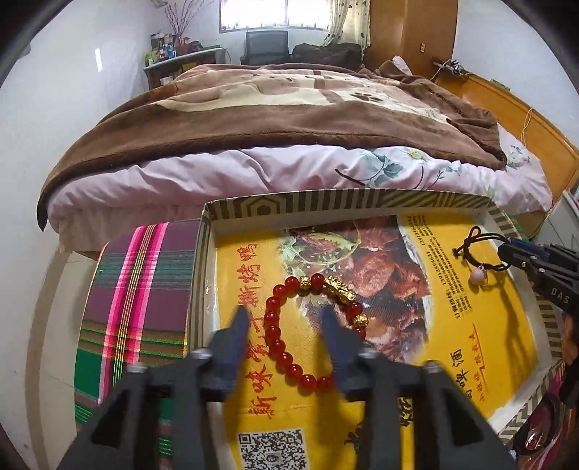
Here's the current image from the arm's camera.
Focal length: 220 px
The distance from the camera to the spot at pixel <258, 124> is 41.3 centimeters.
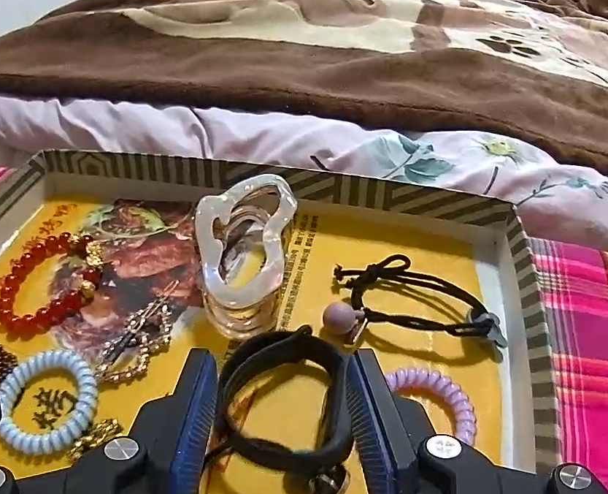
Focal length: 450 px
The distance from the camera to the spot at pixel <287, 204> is 22.6 centimeters.
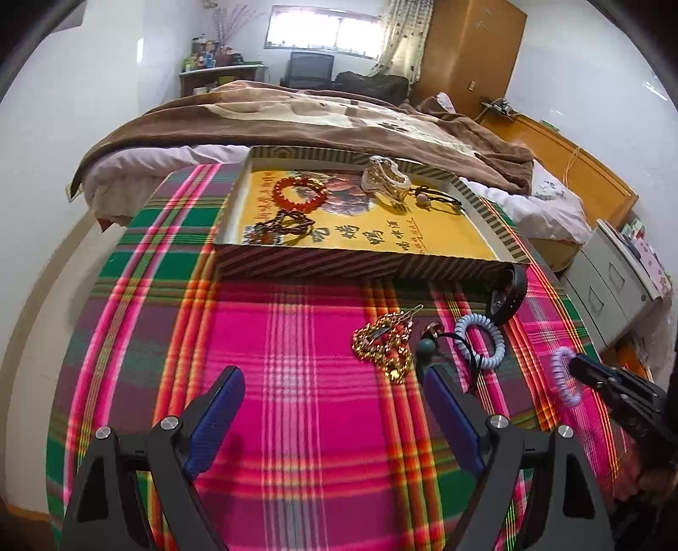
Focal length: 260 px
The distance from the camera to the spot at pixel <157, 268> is 19.1 centimeters.
